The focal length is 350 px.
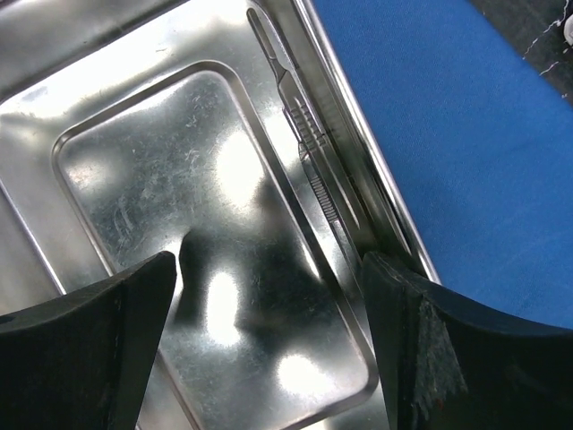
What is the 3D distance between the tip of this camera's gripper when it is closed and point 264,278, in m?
0.018

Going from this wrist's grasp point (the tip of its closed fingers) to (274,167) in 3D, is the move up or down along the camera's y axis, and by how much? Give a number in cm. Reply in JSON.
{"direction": "up", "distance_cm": 4.0}

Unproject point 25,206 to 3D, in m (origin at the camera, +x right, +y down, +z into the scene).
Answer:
(-0.121, -0.005, 0.161)

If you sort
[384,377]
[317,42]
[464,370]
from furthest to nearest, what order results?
[317,42] → [384,377] → [464,370]

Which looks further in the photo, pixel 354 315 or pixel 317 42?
pixel 354 315

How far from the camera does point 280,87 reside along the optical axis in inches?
6.04

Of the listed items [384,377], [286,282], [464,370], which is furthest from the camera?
[286,282]

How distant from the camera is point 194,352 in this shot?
0.168 m

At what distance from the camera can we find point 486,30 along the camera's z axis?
14.9 centimetres

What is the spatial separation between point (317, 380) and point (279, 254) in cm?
6.4

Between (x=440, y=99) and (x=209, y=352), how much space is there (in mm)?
155

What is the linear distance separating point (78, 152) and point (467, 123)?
0.174 metres

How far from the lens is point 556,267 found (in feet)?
0.514

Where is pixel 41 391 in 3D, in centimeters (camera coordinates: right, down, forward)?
(-4.6, 3.3, 6.6)

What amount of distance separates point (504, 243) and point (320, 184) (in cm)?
8.7

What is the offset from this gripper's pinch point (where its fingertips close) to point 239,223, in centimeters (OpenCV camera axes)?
(-1.4, -1.4, 1.2)

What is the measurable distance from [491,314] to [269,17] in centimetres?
14.1

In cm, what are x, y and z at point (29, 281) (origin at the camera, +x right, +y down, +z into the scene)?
(-12.2, 3.0, 16.5)

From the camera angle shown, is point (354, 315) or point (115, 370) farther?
point (354, 315)

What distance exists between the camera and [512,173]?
153 mm

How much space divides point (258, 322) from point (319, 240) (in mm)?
48

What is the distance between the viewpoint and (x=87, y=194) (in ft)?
0.528

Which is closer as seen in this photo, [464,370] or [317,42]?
[464,370]

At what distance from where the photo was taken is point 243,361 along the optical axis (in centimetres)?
16.8

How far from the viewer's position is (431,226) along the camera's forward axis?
0.157 m

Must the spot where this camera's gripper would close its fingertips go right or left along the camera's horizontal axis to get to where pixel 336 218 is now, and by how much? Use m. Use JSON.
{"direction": "right", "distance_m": 0.030}

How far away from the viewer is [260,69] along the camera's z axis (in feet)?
0.502
